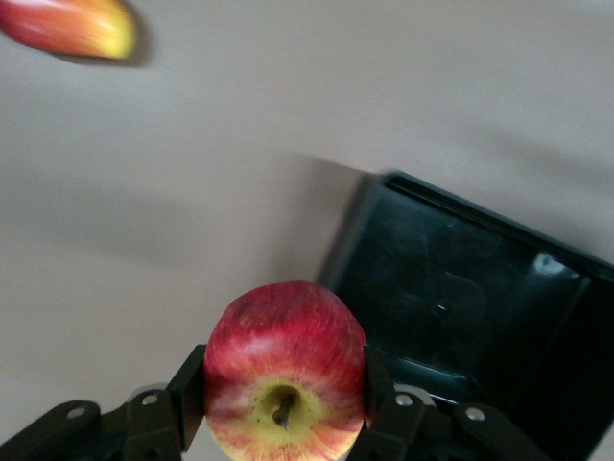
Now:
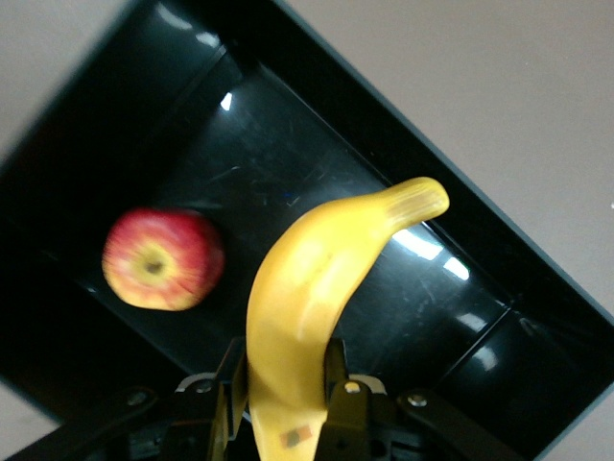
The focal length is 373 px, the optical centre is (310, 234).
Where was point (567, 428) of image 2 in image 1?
out of view
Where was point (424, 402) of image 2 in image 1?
on the gripper
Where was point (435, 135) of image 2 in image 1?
[511, 184]
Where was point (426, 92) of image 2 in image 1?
[499, 158]
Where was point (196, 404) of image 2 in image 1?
on the gripper
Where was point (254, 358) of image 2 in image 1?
moved
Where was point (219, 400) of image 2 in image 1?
on the gripper
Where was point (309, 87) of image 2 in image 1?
[436, 198]
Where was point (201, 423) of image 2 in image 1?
on the gripper
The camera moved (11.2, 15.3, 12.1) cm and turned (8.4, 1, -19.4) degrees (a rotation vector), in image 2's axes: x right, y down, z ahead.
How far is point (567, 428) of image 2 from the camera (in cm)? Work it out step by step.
In image 1: out of view, so can't triangulate
Estimated depth ≈ 20.2 cm
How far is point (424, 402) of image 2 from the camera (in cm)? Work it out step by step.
In image 1: it moves with the camera, so can't triangulate
Estimated depth ≈ 10.9 cm
